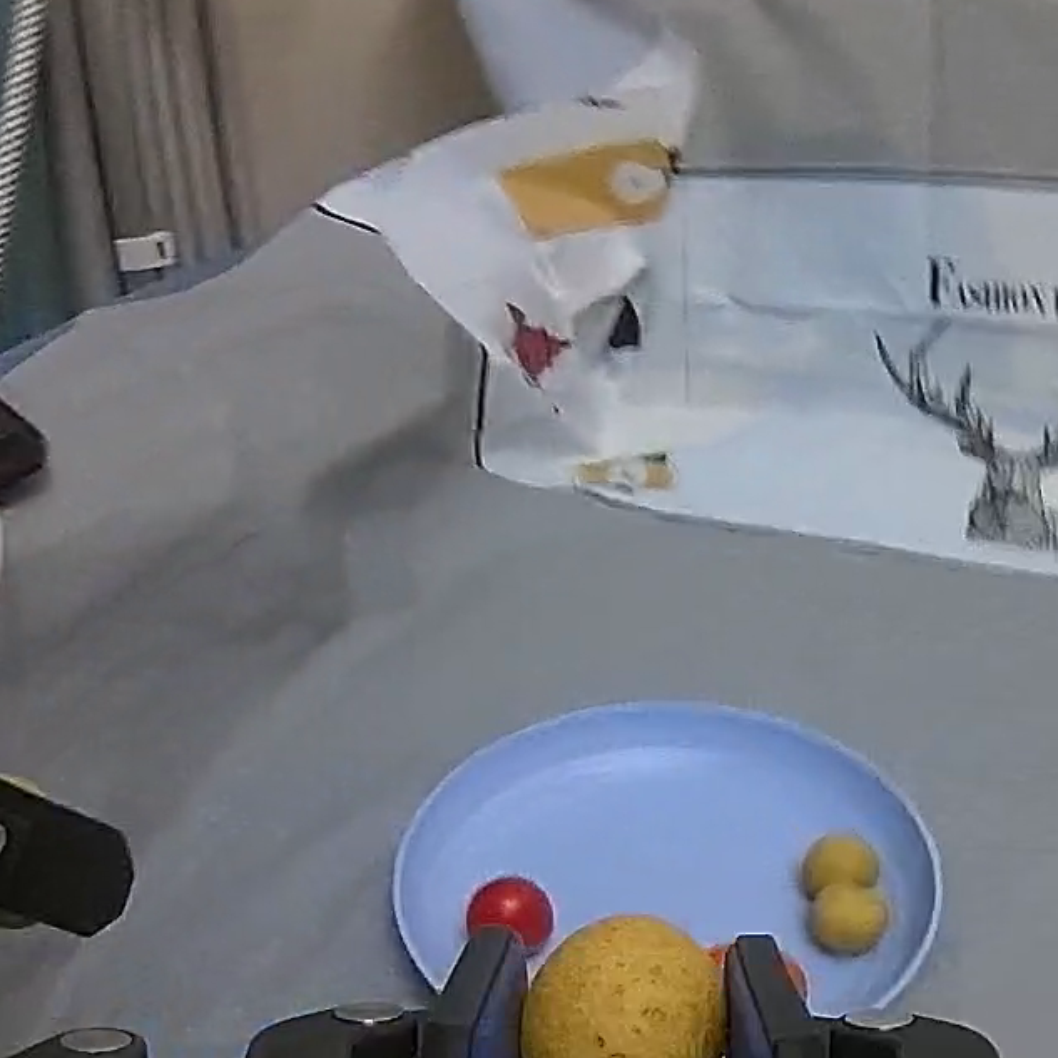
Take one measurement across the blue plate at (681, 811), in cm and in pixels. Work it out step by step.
Physical span: about 19.6 cm
Opposite edges: (405, 832), (940, 872)
Span in pixels = sqrt((940 - 405)^2 + (872 - 832)^2) = 536 px
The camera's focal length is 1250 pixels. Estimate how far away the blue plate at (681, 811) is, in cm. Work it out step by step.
Distance from the camera = focal length * physical span / span in pixels = 1250 * 19.6 / 536 = 45.7 cm
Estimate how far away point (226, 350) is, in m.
0.557
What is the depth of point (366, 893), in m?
0.461
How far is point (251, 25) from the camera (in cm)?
105.6
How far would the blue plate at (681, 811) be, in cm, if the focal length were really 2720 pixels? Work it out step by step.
Distance from the camera = focal length * physical span / span in pixels = 2720 * 19.6 / 536 = 99.5 cm
